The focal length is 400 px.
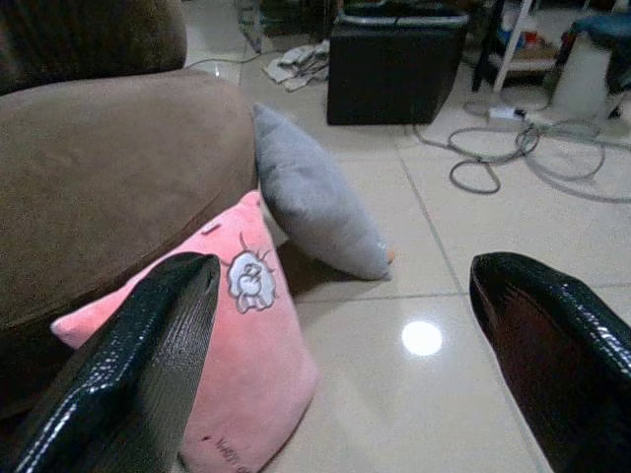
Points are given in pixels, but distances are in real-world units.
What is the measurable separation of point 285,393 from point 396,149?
3.104 feet

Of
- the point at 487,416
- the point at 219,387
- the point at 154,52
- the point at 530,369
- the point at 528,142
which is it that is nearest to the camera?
the point at 530,369

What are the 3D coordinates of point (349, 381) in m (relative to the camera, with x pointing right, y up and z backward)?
(0.066, -0.268, -0.717)

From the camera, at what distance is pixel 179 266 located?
8.5cm

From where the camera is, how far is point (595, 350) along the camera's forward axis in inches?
2.45

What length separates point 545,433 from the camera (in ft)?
0.249

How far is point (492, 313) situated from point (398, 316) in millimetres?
757

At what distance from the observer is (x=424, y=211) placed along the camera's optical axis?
1.066m

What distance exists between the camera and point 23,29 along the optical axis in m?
0.741

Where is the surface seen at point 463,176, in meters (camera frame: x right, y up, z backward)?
(0.451, 0.166, -1.188)

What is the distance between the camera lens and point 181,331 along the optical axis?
7.5 cm

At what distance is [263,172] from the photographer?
26.93 inches

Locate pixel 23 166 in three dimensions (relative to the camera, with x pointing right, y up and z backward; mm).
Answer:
(-361, 83, -502)

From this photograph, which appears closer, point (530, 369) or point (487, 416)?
point (530, 369)

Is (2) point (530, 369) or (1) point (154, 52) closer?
(2) point (530, 369)

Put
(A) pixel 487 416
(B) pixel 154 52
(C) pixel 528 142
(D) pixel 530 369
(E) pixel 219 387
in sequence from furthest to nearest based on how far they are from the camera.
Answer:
(C) pixel 528 142 → (B) pixel 154 52 → (A) pixel 487 416 → (E) pixel 219 387 → (D) pixel 530 369

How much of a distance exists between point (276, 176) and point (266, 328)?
0.250m

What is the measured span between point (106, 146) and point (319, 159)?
13.08 inches

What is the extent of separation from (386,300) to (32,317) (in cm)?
63.1

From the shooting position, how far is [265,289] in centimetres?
51.7

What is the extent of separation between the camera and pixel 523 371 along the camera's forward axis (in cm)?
8.2

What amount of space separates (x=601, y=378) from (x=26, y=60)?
98.6 cm

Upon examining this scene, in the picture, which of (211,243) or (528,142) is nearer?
(211,243)
